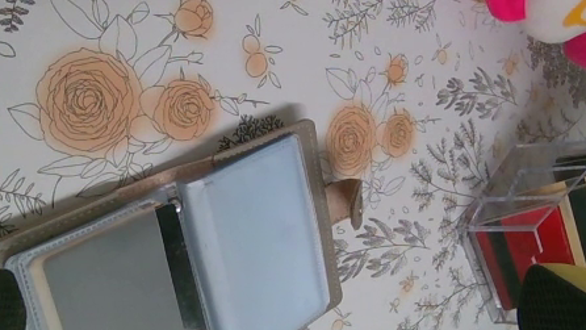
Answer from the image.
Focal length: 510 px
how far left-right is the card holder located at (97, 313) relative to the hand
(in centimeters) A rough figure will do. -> Left by 6 cm.
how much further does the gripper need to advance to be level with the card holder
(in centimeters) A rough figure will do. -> 7 cm.
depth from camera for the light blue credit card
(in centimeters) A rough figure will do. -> 23 cm.
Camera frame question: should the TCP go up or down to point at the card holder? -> Down.
